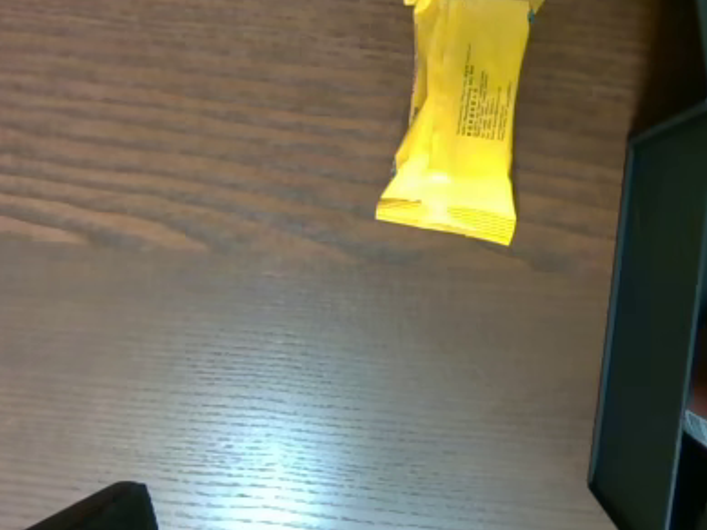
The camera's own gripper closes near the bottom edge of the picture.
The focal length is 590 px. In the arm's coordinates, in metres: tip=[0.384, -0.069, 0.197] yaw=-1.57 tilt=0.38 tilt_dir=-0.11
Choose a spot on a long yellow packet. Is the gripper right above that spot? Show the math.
Long yellow packet: at (448, 191)
Where the gripper would land: (401, 341)
Gap right in the image: about 0.020 m
Gap up in the image: about 0.073 m
Image right, in the arm's axes = (cos(yaw), sin(yaw)) = (cos(-1.57), sin(-1.57)) = (0.001, -1.000)
Image up, in the arm's axes = (-sin(yaw), cos(yaw)) = (1.000, 0.001)
Move = gap right * image right + gap up * image up = 0.020 * (0.001, -1.000) + 0.073 * (1.000, 0.001) = (0.073, -0.020) m
Goal = tip + move = (0.384, -0.069) + (0.073, -0.020) = (0.457, -0.089) m
Distance to move = sqrt(0.073^2 + (-0.020)^2) = 0.076 m
Lined up (within 0.02 m)? 0.076 >= 0.02, so no
